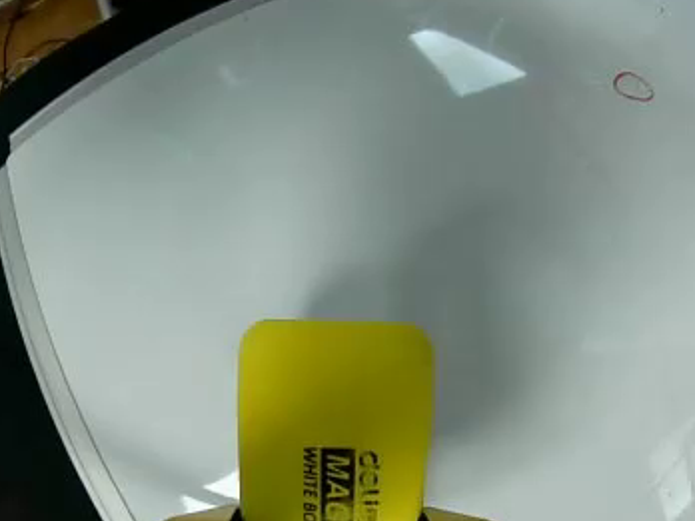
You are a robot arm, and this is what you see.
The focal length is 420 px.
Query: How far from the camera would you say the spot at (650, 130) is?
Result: 0.206 metres.
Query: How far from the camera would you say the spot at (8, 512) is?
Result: 0.142 metres.
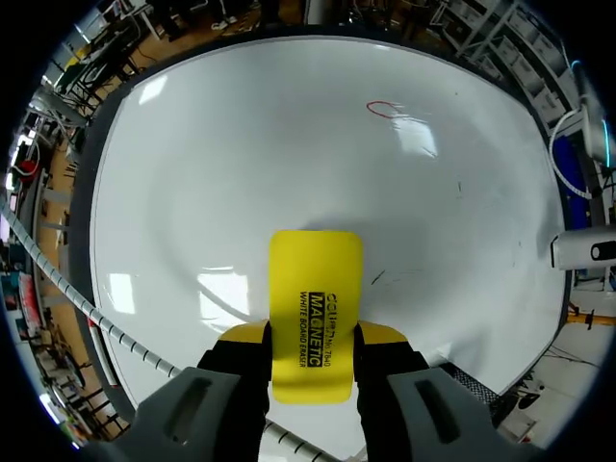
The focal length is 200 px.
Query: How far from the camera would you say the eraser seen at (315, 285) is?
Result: 0.096 metres.
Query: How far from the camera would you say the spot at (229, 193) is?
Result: 0.155 metres.
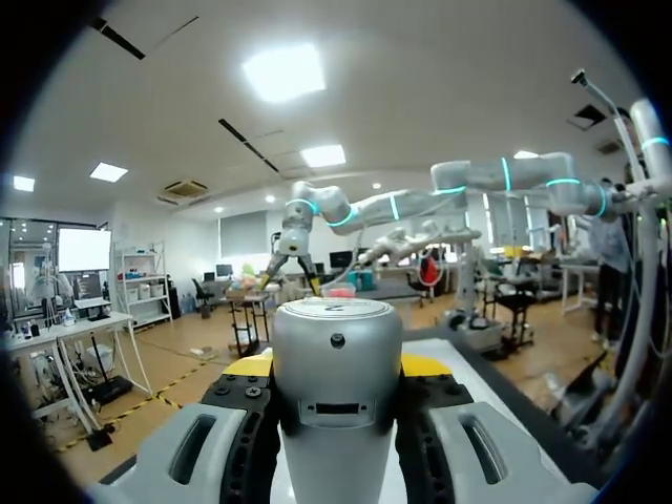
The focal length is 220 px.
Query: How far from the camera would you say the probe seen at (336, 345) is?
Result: 0.069 metres.
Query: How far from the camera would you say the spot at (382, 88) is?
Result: 1.680 metres.
